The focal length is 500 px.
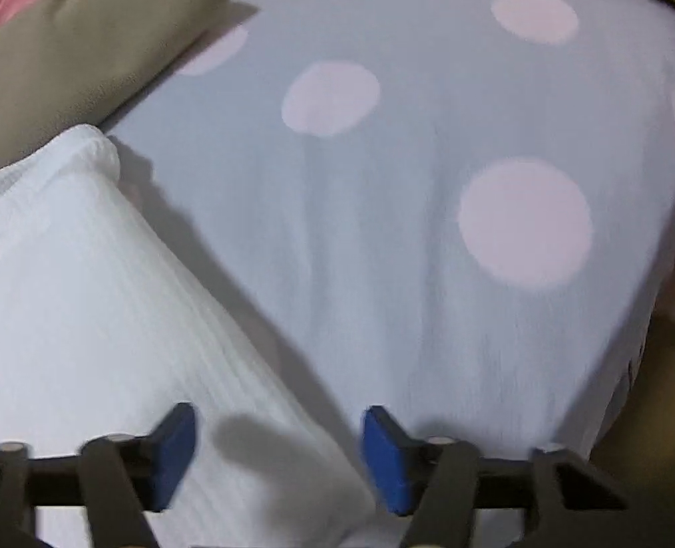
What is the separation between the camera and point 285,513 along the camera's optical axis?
0.149 metres

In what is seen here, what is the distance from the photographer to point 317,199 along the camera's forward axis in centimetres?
26.3

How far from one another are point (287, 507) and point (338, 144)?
0.657ft

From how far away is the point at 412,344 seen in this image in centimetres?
21.0

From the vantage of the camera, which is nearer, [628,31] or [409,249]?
[409,249]

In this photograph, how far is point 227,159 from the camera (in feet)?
0.971

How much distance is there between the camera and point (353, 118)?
290 millimetres

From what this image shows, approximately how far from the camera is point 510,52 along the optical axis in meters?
0.296

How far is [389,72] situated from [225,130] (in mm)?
115

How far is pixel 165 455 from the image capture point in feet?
0.313

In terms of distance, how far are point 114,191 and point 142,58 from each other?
170 millimetres

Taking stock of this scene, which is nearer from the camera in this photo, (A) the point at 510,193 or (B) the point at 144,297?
(B) the point at 144,297

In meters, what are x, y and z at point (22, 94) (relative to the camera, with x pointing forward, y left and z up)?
(0.330, 0.253, 0.152)

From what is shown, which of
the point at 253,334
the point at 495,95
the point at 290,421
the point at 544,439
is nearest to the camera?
the point at 290,421

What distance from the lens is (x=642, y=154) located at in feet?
0.801

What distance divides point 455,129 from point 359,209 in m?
0.077

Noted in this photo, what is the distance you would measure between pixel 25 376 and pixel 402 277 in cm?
18.7

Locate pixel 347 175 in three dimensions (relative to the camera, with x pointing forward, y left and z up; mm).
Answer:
(267, -6, 53)

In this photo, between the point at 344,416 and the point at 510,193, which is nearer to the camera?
the point at 344,416

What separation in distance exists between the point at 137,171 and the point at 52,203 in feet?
0.234

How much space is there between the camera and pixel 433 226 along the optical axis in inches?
9.41

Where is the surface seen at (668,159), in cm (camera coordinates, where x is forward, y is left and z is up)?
(24.7, -20.1, 7.1)

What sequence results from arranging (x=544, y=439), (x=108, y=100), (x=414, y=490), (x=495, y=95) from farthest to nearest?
(x=108, y=100) > (x=495, y=95) > (x=544, y=439) > (x=414, y=490)
